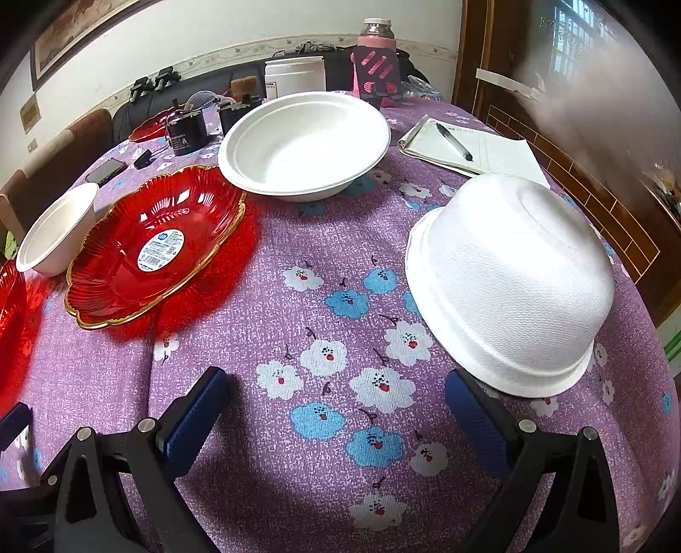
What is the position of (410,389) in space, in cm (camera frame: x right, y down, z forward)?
(3.4, 4.4, 11.1)

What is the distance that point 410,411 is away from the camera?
0.345 feet

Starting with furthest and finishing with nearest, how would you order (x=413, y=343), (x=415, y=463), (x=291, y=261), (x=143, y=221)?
(x=143, y=221) → (x=291, y=261) → (x=413, y=343) → (x=415, y=463)

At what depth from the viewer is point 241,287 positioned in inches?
5.73

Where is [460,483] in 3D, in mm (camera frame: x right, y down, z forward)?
(55, 83, 83)

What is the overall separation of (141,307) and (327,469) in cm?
12.4

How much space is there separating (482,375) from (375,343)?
0.057m

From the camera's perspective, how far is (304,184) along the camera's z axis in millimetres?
158

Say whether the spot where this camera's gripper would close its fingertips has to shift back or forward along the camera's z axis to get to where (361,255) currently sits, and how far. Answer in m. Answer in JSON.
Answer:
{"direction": "forward", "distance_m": 0.031}

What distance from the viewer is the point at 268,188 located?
155 millimetres

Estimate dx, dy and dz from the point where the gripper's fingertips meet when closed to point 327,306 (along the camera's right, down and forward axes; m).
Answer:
(-0.005, -0.030, 0.009)

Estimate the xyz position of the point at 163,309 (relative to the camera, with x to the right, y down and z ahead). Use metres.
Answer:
(-0.106, 0.010, 0.136)

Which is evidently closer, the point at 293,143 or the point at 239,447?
the point at 239,447

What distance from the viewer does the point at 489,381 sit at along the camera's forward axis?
0.351 feet

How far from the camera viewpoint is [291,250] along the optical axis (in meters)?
0.162

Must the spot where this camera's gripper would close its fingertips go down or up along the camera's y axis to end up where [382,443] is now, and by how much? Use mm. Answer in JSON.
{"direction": "down", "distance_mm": 27}

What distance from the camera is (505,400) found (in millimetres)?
104

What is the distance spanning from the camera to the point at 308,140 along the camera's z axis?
0.211m

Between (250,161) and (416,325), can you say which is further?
(250,161)

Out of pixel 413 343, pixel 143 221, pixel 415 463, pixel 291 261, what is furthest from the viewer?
pixel 143 221

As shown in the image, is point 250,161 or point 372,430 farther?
point 250,161

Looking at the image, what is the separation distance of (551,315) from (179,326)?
183mm

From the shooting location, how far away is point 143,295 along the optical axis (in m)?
0.142

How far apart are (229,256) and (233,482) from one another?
13.2 centimetres

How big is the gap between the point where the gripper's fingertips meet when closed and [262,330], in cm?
4.3

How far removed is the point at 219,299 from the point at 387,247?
0.354 feet

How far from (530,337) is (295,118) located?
254mm
